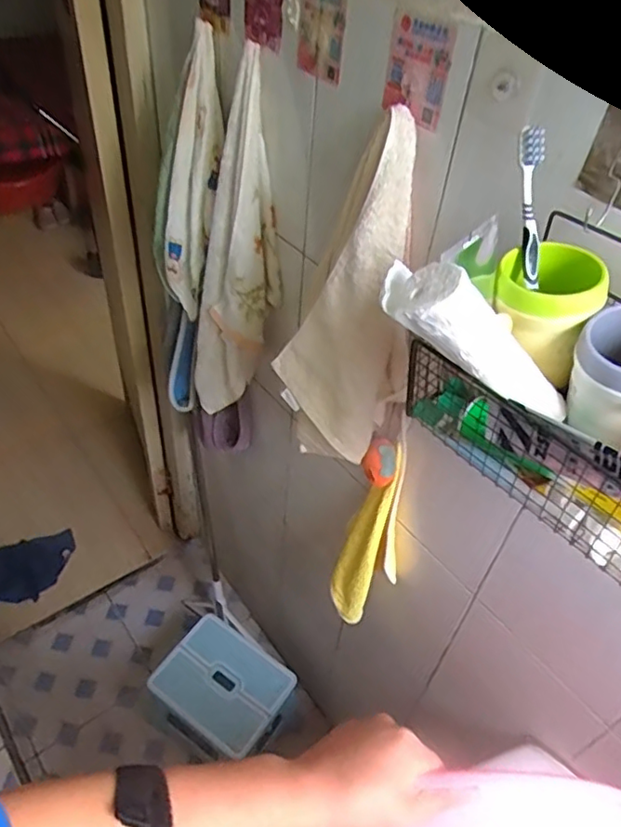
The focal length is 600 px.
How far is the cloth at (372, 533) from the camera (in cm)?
89.2
